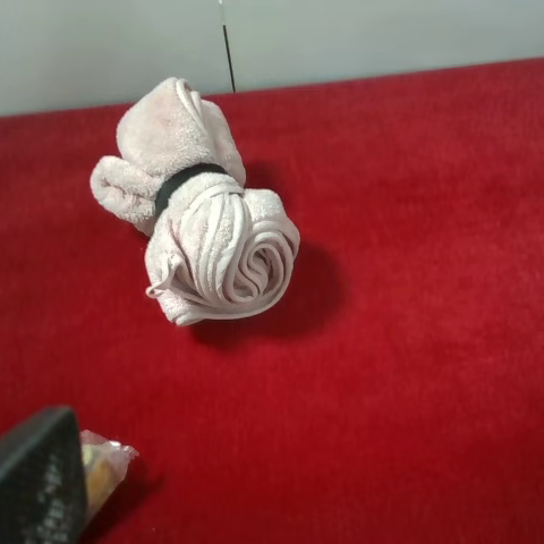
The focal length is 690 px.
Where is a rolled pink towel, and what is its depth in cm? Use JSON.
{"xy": [205, 221], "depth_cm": 42.9}
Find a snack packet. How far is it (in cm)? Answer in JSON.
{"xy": [102, 472], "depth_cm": 38.2}
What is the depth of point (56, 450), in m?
0.100
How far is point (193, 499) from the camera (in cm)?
40.0
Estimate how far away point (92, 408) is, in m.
0.440
